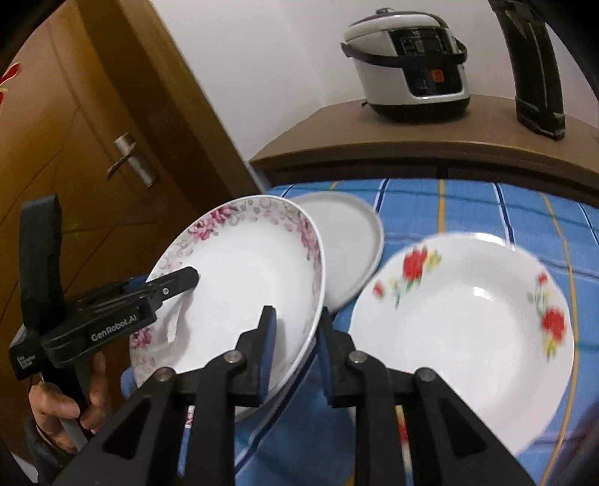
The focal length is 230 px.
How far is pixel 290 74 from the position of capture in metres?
0.498

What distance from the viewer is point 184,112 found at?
31.8cm

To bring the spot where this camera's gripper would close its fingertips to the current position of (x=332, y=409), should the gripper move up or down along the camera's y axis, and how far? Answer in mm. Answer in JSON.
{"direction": "down", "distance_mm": 71}

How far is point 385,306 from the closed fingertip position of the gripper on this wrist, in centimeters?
7.0

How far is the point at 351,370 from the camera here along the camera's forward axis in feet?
0.236

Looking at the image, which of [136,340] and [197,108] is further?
[197,108]

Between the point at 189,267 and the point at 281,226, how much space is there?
86mm

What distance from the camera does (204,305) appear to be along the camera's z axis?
0.173m

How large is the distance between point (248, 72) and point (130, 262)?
535mm

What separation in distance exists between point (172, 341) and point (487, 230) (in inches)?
12.20

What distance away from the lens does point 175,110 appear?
315mm

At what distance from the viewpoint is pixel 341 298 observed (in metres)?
0.190

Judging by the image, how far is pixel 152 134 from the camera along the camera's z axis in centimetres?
40.6

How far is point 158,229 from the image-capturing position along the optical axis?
515 millimetres

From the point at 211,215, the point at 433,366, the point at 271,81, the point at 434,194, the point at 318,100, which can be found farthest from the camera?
the point at 318,100

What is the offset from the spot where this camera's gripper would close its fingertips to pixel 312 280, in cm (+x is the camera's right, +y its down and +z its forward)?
(1.1, -2.2, 0.5)

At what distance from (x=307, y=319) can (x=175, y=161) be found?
0.497 m

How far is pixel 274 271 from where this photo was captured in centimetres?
16.1

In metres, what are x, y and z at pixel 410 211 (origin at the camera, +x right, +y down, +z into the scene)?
(0.133, -0.050, 0.231)

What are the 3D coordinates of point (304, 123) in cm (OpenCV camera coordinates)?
(3.3, -34.7, 53.1)

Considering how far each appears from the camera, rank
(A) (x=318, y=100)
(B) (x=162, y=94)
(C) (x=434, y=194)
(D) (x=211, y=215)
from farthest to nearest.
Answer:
(A) (x=318, y=100), (B) (x=162, y=94), (C) (x=434, y=194), (D) (x=211, y=215)

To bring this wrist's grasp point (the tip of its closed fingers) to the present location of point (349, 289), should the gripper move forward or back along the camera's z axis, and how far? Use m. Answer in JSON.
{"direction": "forward", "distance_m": 0.066}

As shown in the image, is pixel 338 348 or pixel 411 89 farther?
pixel 411 89

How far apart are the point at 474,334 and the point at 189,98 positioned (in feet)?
1.661

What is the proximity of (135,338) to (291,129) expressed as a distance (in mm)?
572

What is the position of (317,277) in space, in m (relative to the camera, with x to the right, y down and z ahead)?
(0.014, 0.012, 0.125)

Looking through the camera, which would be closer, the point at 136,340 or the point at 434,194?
the point at 136,340
